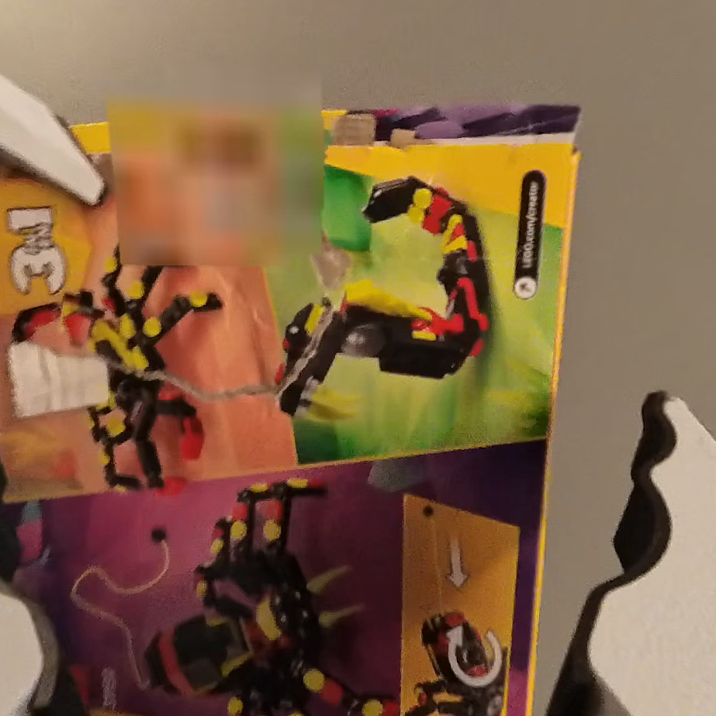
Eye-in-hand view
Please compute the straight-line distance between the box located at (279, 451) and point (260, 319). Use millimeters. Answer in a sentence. The distance from the box located at (279, 451) to point (260, 319) is 31 millimeters.
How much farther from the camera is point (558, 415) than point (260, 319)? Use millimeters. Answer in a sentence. Point (558, 415) is more remote from the camera than point (260, 319) by 79 millimeters.
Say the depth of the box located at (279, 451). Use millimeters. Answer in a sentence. The distance between the lens and the box located at (279, 451) is 144 millimeters.
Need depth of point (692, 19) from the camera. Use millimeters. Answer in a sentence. From the viewpoint of this photo, point (692, 19) is 290 millimeters away.
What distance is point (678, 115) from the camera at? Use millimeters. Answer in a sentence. Relative to the camera, point (678, 115) sits at a depth of 271 millimeters.
